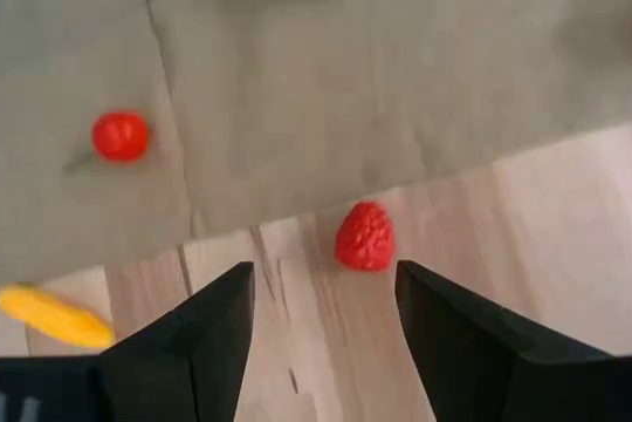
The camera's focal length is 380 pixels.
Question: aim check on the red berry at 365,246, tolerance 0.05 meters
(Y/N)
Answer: Y

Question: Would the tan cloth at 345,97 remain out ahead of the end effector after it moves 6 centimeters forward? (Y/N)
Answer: Y

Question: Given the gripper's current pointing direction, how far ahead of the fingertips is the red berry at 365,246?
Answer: 3.6 centimeters

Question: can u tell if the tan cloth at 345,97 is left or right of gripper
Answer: right

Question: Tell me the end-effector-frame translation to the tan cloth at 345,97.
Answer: 1.3 centimeters to the right, then 4.4 centimeters up, then 8.0 centimeters forward

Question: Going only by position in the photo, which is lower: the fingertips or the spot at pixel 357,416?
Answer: the spot at pixel 357,416

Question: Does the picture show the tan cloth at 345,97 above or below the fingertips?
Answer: above

